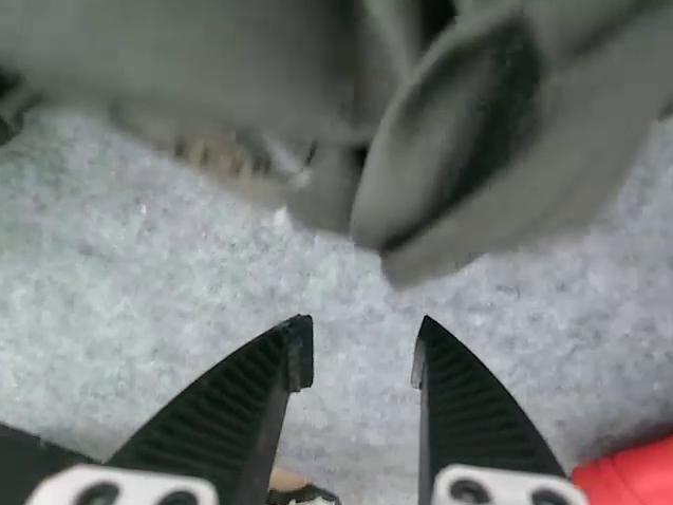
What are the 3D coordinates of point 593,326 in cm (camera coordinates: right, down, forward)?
(8.8, 2.6, 16.2)

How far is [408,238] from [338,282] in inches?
1.23

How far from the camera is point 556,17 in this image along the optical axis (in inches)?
4.17

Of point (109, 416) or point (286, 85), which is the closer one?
point (286, 85)

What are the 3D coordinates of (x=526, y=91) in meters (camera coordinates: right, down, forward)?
(0.047, -0.040, 0.116)

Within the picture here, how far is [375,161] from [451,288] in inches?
2.16

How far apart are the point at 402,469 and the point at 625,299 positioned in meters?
0.13

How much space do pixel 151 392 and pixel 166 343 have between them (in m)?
0.03

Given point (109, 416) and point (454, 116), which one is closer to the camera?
point (454, 116)

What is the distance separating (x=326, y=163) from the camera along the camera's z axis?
0.14 m

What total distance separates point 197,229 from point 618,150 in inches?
4.87

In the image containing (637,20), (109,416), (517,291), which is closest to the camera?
(637,20)

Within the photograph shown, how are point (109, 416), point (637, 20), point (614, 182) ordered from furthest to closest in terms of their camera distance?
point (109, 416) → point (614, 182) → point (637, 20)

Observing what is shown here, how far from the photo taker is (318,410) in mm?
202

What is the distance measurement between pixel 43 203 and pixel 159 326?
0.06 meters

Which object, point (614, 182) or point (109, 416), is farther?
point (109, 416)

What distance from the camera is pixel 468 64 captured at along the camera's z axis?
0.376ft

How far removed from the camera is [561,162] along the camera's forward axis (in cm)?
12.4

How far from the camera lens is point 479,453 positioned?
0.269 feet

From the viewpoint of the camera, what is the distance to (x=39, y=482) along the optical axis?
23.1 cm

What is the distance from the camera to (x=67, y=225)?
0.514ft

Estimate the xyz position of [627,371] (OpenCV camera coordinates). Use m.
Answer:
(0.106, 0.043, 0.172)

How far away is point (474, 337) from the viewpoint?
0.17m
